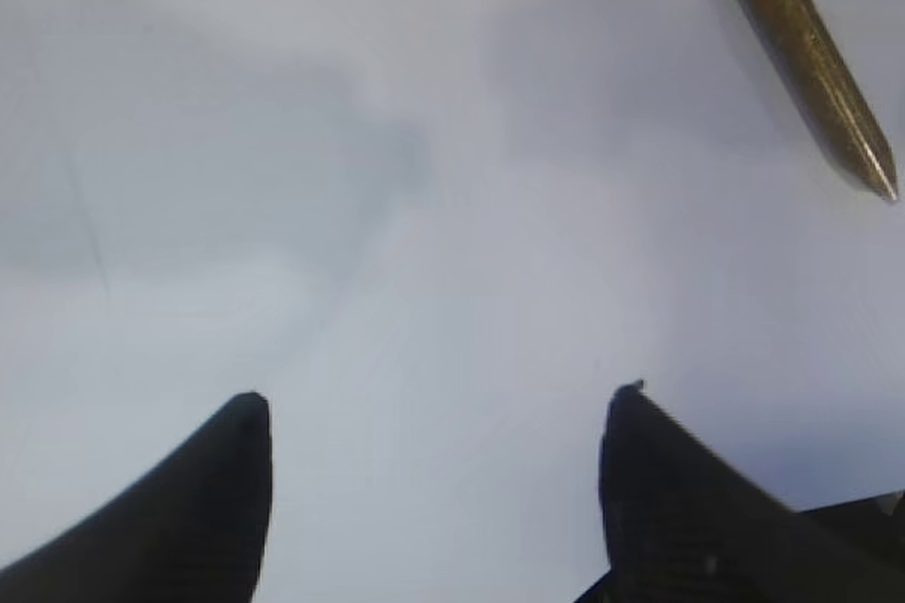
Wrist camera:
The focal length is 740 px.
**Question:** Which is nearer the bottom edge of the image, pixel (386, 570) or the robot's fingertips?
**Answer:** Pixel (386, 570) is closer to the bottom edge than the robot's fingertips.

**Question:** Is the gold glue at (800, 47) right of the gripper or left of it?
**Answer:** Confirmed: right.

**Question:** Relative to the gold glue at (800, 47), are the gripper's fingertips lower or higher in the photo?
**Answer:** In the photo, the gripper's fingertips appear lower than the gold glue at (800, 47).

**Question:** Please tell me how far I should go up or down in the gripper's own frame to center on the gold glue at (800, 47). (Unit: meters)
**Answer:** The gripper should go 0.049 m up.

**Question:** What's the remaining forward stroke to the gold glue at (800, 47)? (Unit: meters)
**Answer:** Roughly 0.125 m ahead of the tips.

